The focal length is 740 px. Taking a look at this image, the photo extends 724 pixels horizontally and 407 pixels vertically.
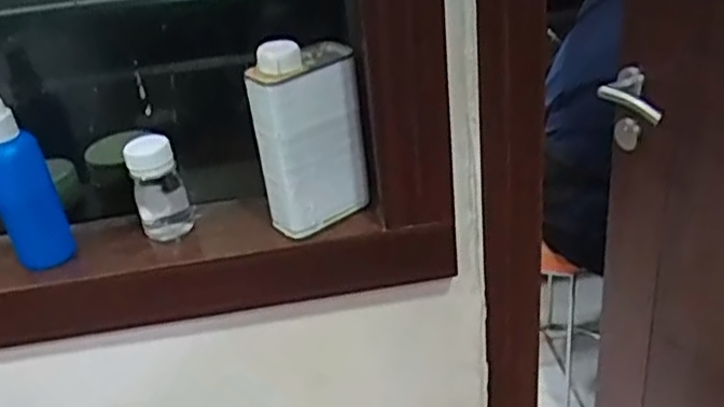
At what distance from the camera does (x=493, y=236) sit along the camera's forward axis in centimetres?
54.7

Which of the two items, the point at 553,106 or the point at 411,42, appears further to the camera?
the point at 553,106

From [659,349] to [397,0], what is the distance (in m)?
1.342

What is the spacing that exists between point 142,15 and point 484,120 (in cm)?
138.1

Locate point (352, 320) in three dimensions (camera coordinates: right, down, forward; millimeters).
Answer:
(-7, 88, 557)

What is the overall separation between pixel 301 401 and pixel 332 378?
0.035 meters

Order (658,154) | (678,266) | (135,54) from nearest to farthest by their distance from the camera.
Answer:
(658,154)
(678,266)
(135,54)

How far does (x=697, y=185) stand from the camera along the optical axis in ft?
3.833

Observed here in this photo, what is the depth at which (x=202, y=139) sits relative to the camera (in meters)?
1.858

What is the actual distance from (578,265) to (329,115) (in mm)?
1332

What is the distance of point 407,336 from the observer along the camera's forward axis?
571mm

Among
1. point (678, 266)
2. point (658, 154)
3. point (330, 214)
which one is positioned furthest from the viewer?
point (678, 266)

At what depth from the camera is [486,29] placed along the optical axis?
464 mm

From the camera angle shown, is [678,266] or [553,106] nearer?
[678,266]

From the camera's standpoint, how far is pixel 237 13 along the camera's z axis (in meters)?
1.593

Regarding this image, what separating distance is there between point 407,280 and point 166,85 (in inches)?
55.04

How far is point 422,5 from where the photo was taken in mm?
436

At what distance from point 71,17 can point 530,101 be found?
1.540 m

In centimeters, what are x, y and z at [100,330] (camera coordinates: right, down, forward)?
(-18.9, 9.1, 53.3)

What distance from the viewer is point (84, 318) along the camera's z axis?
0.525 m

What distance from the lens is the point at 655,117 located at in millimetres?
1087

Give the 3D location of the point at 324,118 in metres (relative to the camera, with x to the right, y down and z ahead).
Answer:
(-0.024, -0.056, 0.485)

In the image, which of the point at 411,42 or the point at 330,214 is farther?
the point at 330,214
